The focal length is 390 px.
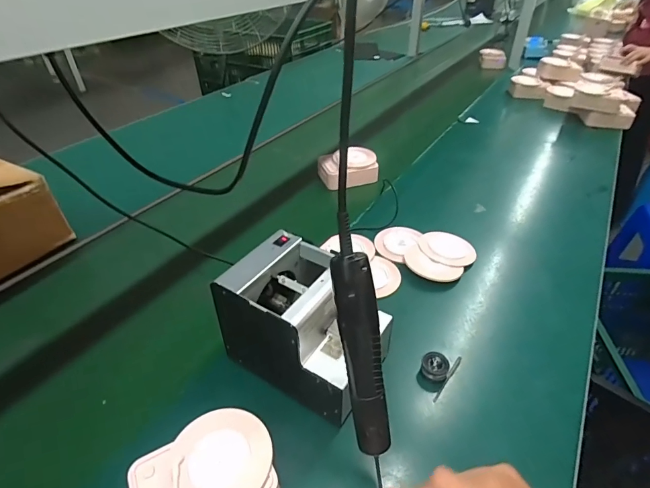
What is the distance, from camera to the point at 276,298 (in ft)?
1.700

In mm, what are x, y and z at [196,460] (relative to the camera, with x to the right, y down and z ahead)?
(-126, 212, 393)

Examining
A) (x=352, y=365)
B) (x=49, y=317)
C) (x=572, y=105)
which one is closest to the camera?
(x=352, y=365)

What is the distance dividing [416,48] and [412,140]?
0.393m

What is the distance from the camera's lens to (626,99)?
1.153 metres

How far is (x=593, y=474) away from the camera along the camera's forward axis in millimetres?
967

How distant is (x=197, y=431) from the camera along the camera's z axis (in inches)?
16.32

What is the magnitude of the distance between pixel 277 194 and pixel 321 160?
0.432 ft

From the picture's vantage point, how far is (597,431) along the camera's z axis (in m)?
0.921

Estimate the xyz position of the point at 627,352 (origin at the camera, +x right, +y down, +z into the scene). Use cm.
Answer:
(96.7, 34.6, 123.0)

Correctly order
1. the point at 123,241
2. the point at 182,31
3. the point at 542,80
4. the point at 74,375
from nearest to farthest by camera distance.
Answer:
the point at 74,375 < the point at 123,241 < the point at 542,80 < the point at 182,31

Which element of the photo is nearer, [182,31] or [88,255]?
[88,255]

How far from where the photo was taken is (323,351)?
458 millimetres

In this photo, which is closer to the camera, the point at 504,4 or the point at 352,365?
the point at 352,365

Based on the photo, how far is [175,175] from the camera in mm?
1197

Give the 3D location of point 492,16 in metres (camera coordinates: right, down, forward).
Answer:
(0.922, -1.249, 2.140)

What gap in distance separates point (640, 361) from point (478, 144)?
2.813 feet

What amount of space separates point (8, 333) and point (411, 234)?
70.3cm

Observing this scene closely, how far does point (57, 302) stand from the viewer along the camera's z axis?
0.729 m

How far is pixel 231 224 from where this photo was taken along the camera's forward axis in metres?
0.796

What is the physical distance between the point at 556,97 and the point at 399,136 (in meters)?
0.593

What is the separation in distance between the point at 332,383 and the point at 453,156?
82.6 centimetres

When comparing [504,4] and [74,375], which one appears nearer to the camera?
[74,375]
